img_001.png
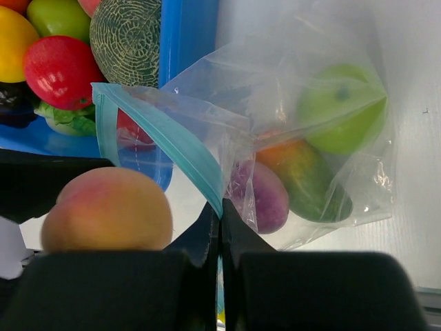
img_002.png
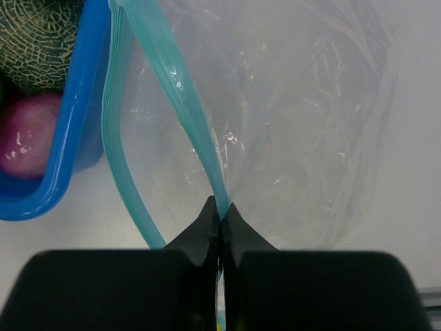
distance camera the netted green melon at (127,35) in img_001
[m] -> approx. 0.248 m
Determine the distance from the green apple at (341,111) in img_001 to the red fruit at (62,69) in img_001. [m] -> approx. 0.286 m
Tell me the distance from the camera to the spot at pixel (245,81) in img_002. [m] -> approx. 0.312 m
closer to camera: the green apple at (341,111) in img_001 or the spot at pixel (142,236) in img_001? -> the spot at pixel (142,236) in img_001
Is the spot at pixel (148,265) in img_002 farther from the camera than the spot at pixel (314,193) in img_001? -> no
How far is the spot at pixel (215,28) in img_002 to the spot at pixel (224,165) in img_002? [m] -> approx. 0.158 m
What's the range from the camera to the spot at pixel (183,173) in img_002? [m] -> approx. 0.316 m
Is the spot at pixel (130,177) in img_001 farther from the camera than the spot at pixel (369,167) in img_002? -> no
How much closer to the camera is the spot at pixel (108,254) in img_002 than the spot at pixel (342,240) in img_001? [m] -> 0.284 m
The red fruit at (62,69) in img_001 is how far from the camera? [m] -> approx. 0.281 m
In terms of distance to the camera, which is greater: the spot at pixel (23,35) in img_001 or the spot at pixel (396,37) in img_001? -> the spot at pixel (23,35) in img_001
